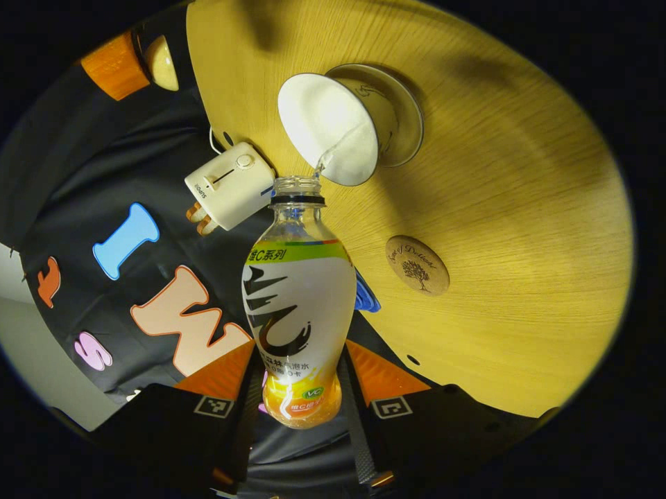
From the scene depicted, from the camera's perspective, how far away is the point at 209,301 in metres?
0.59

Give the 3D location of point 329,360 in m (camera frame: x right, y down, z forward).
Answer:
(0.000, 0.065, 0.101)

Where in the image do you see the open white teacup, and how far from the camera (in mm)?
(338, 135), 128 mm

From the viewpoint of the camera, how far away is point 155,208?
54.9 cm

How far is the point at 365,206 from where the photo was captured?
26.8cm

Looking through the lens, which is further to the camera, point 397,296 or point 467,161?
point 397,296

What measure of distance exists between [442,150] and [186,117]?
2.917 feet

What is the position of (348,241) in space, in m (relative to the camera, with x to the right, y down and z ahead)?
(0.028, -0.016, 0.389)

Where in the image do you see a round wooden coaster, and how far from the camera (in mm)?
(417,265), 265 mm

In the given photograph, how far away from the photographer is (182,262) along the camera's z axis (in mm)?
590

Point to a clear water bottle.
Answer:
[298, 305]

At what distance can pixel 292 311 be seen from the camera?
0.09 m

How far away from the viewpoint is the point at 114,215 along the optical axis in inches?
19.10

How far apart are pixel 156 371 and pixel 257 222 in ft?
2.38

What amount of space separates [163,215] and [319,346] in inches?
29.40

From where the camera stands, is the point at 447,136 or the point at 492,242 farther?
the point at 492,242

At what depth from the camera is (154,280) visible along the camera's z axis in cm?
55.2

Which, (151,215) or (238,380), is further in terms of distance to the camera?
(151,215)

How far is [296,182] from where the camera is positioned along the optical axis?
101 mm

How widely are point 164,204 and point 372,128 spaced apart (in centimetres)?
73.3
